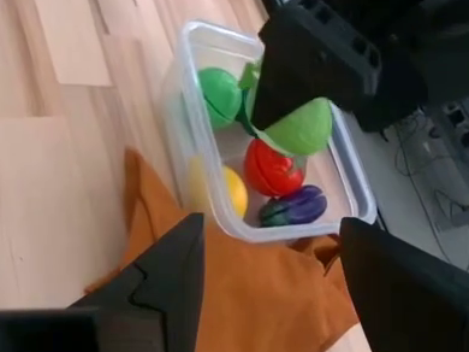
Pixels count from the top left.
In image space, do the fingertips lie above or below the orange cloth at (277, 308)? above
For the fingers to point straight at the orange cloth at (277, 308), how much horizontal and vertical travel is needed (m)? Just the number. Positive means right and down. 0.016, 0.107
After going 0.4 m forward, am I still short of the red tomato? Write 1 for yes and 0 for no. 0
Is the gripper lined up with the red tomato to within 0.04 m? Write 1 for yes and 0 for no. 0
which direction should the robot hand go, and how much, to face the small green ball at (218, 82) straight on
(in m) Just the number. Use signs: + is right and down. -0.023, -0.009
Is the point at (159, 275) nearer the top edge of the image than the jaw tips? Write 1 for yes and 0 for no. 0
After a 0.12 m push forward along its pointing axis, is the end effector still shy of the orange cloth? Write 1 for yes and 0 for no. 0
